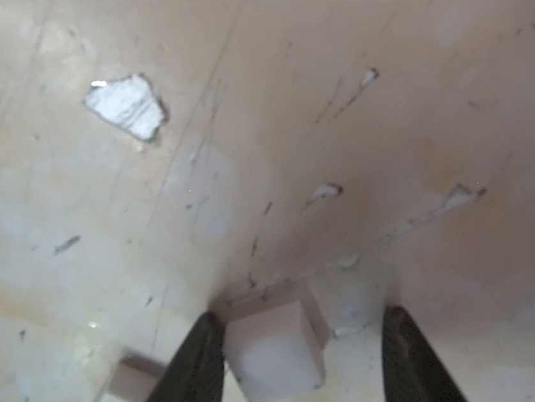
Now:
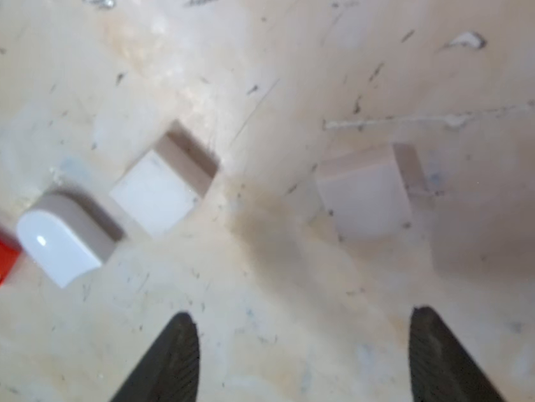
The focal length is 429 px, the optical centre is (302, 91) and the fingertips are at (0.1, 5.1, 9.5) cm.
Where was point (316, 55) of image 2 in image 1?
[192, 252]
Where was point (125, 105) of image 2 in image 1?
[38, 355]
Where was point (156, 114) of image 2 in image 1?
[71, 352]
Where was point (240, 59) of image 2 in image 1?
[125, 280]
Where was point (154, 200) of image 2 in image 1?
out of view
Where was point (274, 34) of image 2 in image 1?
[145, 249]
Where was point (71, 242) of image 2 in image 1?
out of view
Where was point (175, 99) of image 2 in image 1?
[82, 334]
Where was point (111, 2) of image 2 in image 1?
out of view
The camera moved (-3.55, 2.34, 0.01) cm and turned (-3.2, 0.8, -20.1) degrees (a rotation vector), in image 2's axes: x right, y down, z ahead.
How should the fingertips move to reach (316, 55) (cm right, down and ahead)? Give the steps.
Match in image 1: (192, 252)
Lens distortion: small
Corrected for the turn = (192, 252) rotated by (3.2, -0.8, 20.1) degrees = (144, 179)
Shift in x = 144 - 316 = -172 px
Pixels from centre = 144 - 302 = -158 px
Depth = (focal length × move right - pixels from centre × move ahead) / shift = (429 × (-3.55) - (-158) × 0.01) / (-172) = (-1522.95 - (-1.58)) / (-172) = -1521.37 / (-172) = 8.8 cm
Right of the camera = (x - centre x) × depth / focal length = (316 - 302) × 8.8 / 429 = 0.3 cm
Down from the camera = (y - centre y) × depth / focal length = (55 - 91) × 8.8 / 429 = -0.7 cm
From the fingertips = (right, down, depth) - fingertips = (0.3, -0.7, 8.8) - (0.1, 5.1, 9.5) = (0.2, -5.8, -0.7) cm
Is that point where the fingertips would close? no
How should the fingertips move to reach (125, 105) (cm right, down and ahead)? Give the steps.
Match in image 1: (38, 355)
Lens distortion: small
Corrected for the turn = (38, 355) rotated by (3.2, -0.8, 20.1) degrees = (-33, 221)
Shift in x = -33 - 125 = -158 px
Pixels from centre = -33 - 302 = -335 px
Depth = (focal length × move right - pixels from centre × move ahead) / shift = (429 × (-3.55) - (-335) × 0.01) / (-158) = (-1522.95 - (-3.35)) / (-158) = -1519.6 / (-158) = 9.6 cm
Right of the camera = (x - centre x) × depth / focal length = (125 - 302) × 9.6 / 429 = -4.0 cm
Down from the camera = (y - centre y) × depth / focal length = (105 - 91) × 9.6 / 429 = 0.3 cm
From the fingertips = (right, down, depth) - fingertips = (-4.0, 0.3, 9.6) - (0.1, 5.1, 9.5) = (-4.1, -4.8, 0.1) cm
Is that point where the fingertips would close? no
